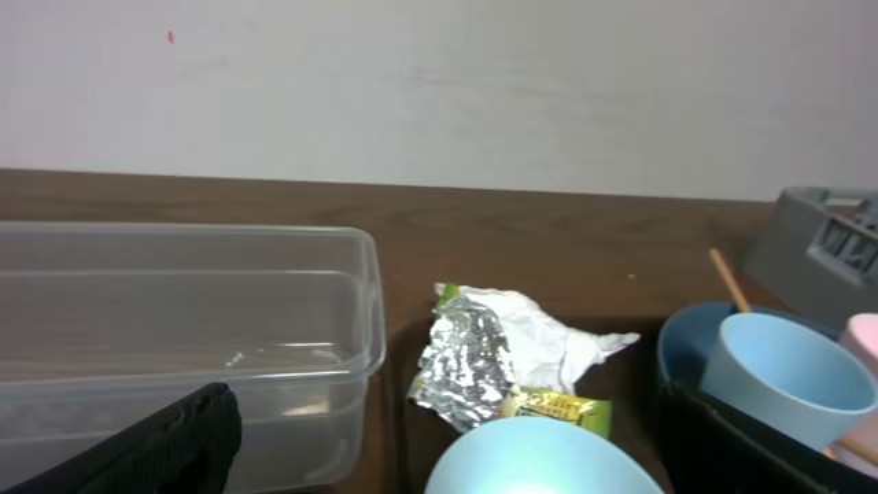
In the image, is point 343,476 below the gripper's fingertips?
Yes
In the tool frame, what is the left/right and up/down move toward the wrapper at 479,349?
Right: 2.5 centimeters; down: 12.8 centimeters
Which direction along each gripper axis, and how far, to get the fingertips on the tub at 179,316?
Left: 18.5 centimeters; down: 10.7 centimeters; forward: 18.6 centimeters
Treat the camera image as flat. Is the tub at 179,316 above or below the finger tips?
Above
